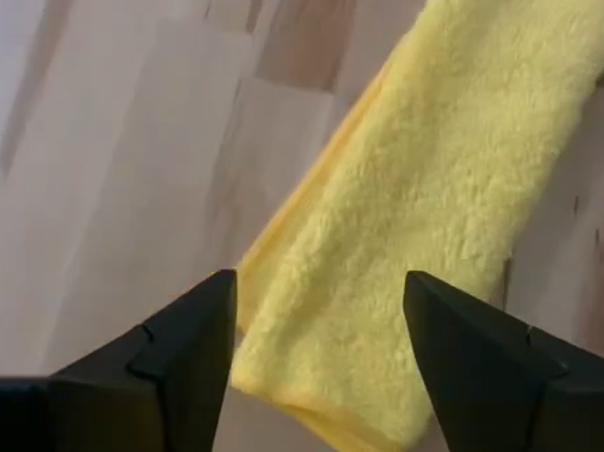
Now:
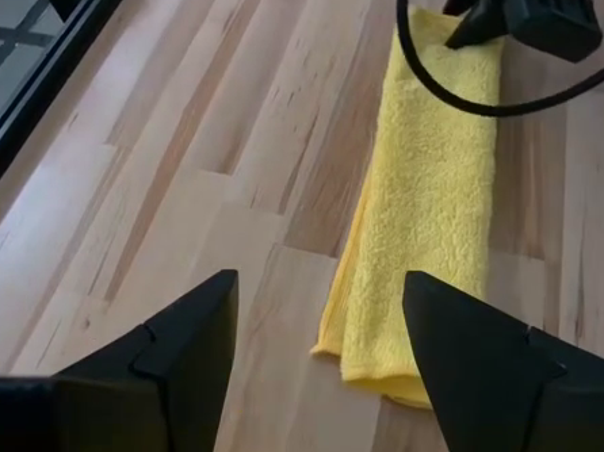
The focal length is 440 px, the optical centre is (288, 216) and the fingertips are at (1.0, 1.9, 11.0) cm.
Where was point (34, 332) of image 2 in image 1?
out of view
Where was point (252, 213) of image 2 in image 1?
[207, 30]
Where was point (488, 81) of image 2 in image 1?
out of view
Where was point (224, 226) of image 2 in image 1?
[166, 52]
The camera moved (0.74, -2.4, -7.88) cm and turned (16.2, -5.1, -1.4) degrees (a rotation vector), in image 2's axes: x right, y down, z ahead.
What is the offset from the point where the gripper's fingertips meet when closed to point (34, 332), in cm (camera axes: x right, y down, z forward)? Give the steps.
Match in image 1: out of view, so can't triangulate
Depth by eye ≈ 27.5 cm
Right of the camera ≈ -16.1 cm
Down from the camera ≈ 7.3 cm
From the fingertips = (right, down, depth) - fingertips = (-16.1, 7.3, 27.5) - (1.0, 1.9, 11.0) = (-17.1, 5.4, 16.5) cm
Between the fingers? no
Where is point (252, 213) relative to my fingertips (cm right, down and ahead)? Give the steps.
Match in image 1: (207, 30)
Lens distortion: small
With the camera's turn undone = (207, 30) rotated by (-16.2, 5.1, 1.4) degrees = (254, 164)
Shift in y = 164 - 213 = -49 px
Pixels from centre = 164 - 216 = -52 px
Depth = (focal length · move down - pixels from centre · move ahead) / shift = (440 · (-2.4) - (-52) · (-7.88)) / (-49) = (-1056 - 409.76) / (-49) = -1465.76 / (-49) = 29.9 cm
Right of the camera = (x - centre x) · depth / focal length = (252 - 288) · 29.9 / 440 = -2.4 cm
Down from the camera = (y - centre y) · depth / focal length = (213 - 216) · 29.9 / 440 = -0.2 cm
From the fingertips = (right, down, depth) - fingertips = (-2.4, -0.2, 29.9) - (1.0, 1.9, 11.0) = (-3.4, -2.1, 18.9) cm
Between the fingers? no
